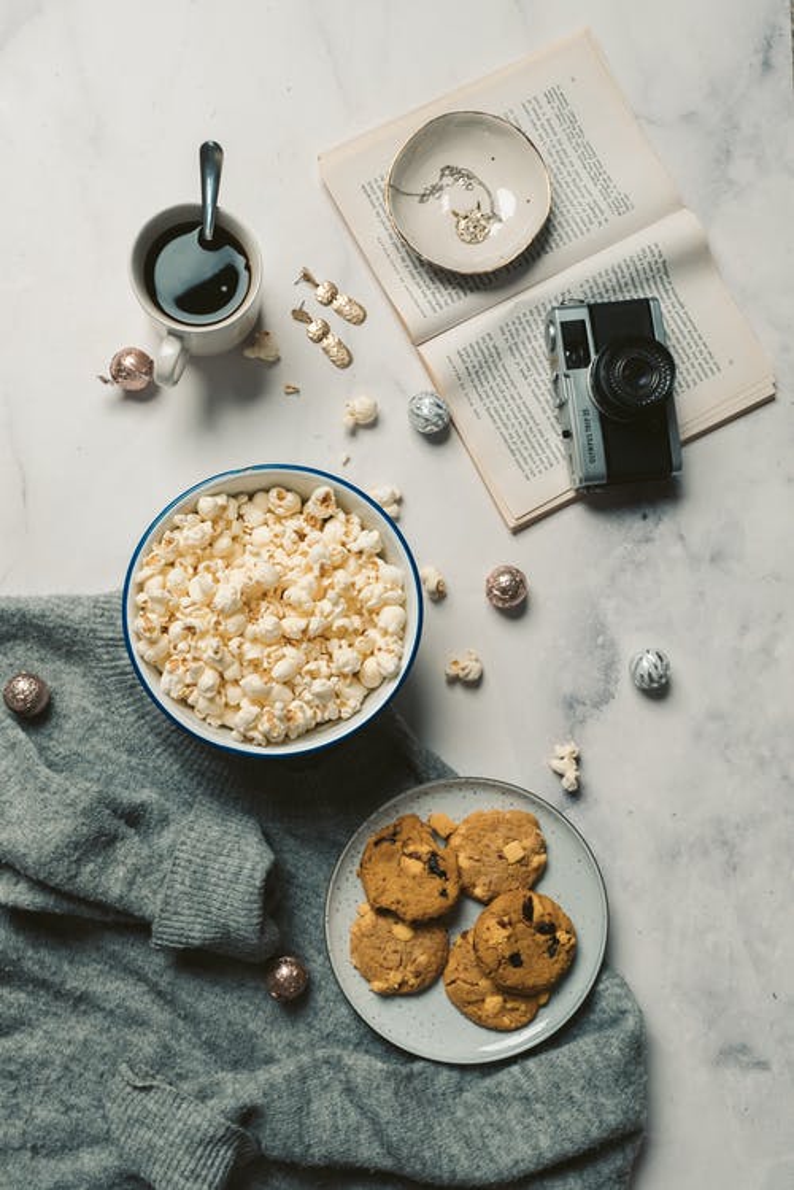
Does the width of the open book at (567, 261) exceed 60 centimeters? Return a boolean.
false

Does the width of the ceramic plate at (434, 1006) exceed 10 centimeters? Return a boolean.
true

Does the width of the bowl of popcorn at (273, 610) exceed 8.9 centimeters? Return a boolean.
true

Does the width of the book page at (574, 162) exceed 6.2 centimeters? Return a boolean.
true

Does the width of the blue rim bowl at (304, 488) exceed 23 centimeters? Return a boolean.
false

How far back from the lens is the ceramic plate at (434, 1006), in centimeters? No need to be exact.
roughly 105 centimeters

